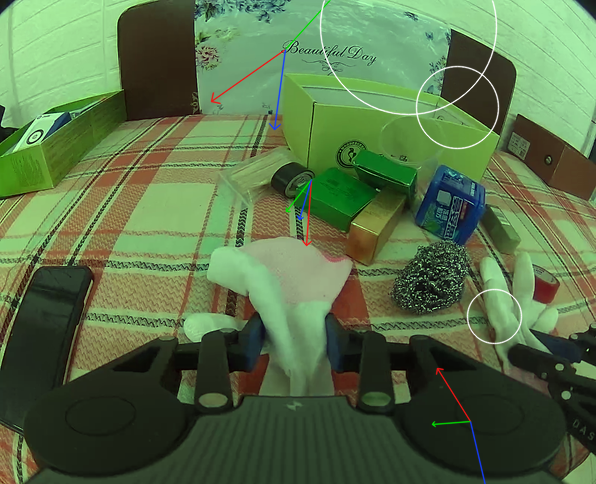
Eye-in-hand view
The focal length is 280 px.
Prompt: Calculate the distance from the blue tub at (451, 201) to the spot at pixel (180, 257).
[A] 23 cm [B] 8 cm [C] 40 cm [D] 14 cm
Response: A

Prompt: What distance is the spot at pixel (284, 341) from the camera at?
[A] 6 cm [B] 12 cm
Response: B

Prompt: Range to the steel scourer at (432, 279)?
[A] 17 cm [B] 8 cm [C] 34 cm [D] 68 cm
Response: A

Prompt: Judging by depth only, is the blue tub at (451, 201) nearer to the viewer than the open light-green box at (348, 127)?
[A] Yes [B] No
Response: A

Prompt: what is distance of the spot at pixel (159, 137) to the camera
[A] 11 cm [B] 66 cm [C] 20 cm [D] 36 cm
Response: D

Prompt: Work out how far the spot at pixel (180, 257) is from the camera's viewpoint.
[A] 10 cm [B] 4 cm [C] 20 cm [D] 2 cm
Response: C

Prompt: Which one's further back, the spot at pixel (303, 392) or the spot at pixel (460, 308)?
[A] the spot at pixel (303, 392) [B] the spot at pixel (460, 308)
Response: B

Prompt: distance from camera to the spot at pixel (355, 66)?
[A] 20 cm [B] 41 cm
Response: B

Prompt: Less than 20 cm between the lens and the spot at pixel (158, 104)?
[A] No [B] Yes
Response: A

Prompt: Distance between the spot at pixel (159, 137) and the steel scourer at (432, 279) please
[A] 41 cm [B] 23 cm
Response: A

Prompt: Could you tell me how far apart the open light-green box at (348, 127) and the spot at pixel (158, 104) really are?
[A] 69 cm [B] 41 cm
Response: B

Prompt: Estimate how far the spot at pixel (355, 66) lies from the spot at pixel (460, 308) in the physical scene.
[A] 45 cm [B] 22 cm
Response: A

